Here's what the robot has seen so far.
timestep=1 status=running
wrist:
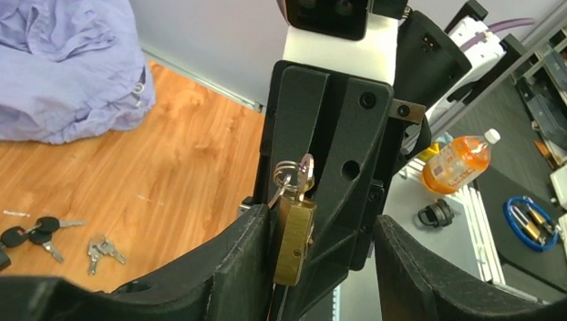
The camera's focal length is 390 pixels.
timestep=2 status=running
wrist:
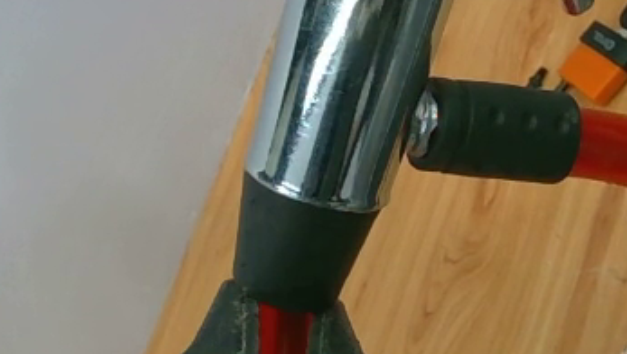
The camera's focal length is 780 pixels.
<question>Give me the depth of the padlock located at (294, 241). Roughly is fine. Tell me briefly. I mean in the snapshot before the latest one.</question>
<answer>Maybe 13 cm.</answer>
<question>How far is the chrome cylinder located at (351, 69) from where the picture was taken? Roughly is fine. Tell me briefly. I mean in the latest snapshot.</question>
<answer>Somewhere near 11 cm.</answer>
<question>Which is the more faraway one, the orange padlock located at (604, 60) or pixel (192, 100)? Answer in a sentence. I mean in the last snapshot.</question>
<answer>That's pixel (192, 100).</answer>
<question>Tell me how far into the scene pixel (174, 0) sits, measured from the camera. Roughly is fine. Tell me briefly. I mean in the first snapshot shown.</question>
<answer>About 77 cm from the camera.</answer>
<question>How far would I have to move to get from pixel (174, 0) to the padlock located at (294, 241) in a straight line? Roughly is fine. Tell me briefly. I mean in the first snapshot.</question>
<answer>75 cm</answer>
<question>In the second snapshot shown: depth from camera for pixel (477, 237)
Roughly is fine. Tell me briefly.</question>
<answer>Somewhere near 54 cm.</answer>
